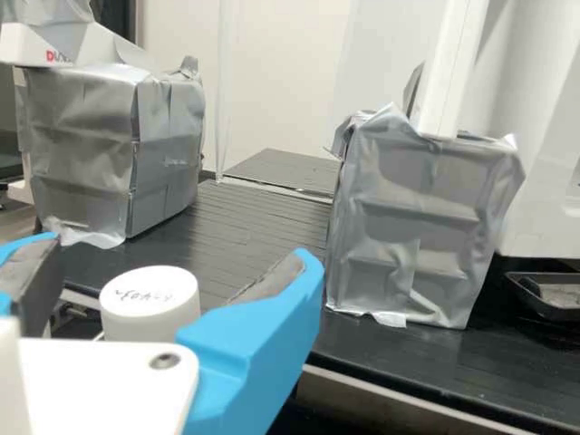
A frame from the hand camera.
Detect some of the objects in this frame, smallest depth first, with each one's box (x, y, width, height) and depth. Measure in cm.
- silver foil covered box: [326, 104, 198, 225], 22.2 cm
- black plastic tray: [505, 272, 75, 50], 24.2 cm
- white lab machine: [411, 0, 169, 258], 26.3 cm
- silver foil covered box: [14, 58, 191, 190], 26.7 cm

